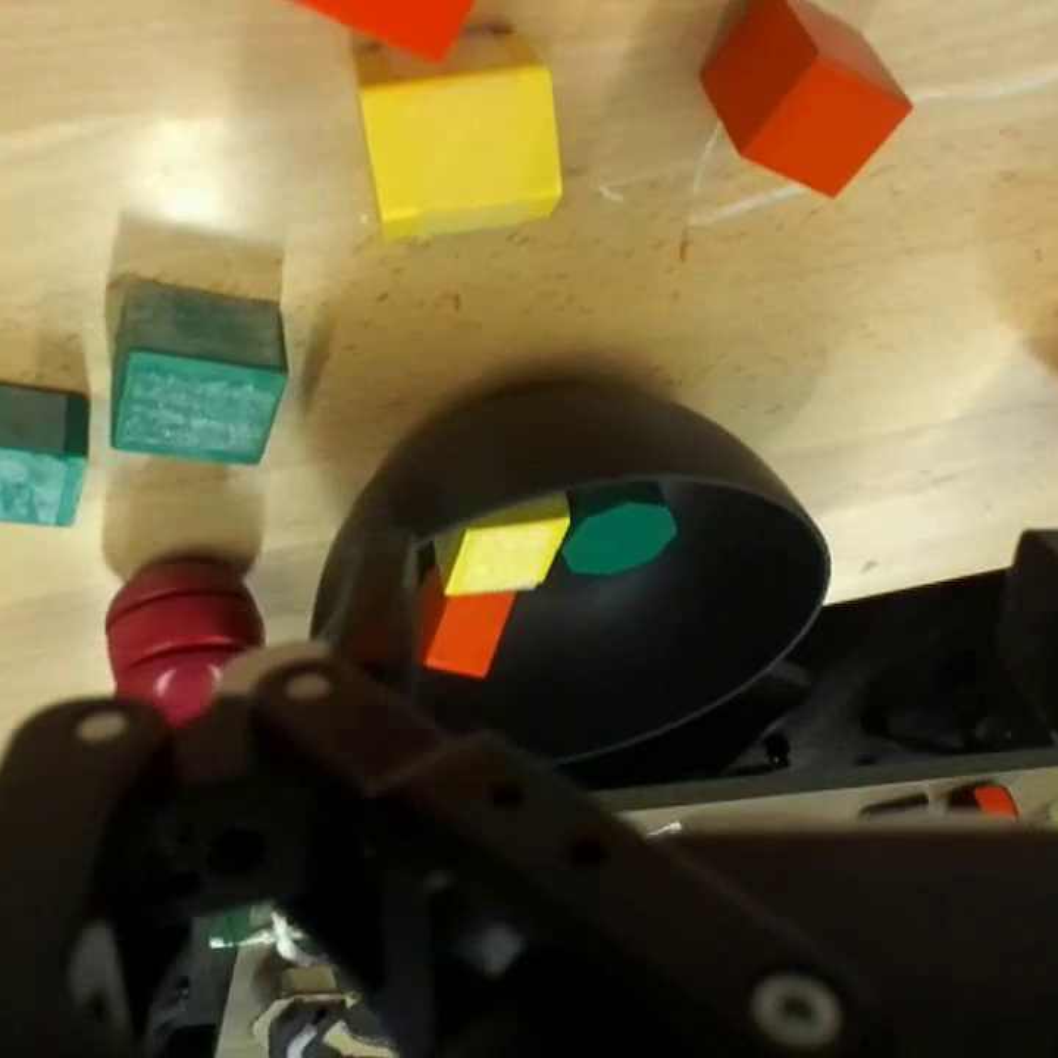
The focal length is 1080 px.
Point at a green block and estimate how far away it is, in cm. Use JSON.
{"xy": [16, 423], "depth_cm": 29.0}
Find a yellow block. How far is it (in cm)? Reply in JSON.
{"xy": [460, 112], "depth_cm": 22.6}
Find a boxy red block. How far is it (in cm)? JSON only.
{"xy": [813, 105], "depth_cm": 23.6}
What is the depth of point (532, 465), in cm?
29.5
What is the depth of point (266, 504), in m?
0.353
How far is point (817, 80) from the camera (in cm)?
23.1
